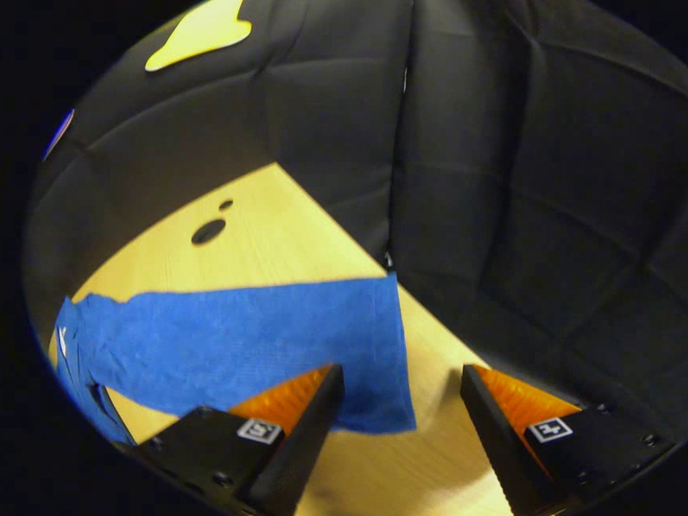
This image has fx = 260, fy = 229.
What's the spatial distance between the black cloth wall at (522, 209) and the table at (269, 233) in centimeters? Roughly is fine.

~43 centimetres

The table at (269, 233) vs the black cloth wall at (522, 209), which is nearer the lens?

the table

Is the point at (555, 107) in front of the point at (537, 189), as seen from the camera? (yes/no)

yes

What's the camera's distance to the point at (253, 199) in centimeters? Roughly is fine.

~34 centimetres

